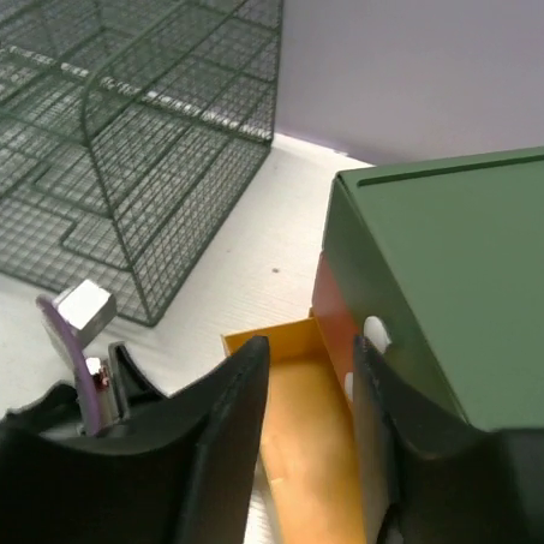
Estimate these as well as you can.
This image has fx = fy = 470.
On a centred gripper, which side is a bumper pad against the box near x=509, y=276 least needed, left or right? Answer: Left
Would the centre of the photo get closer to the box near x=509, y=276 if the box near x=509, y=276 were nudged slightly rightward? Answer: No
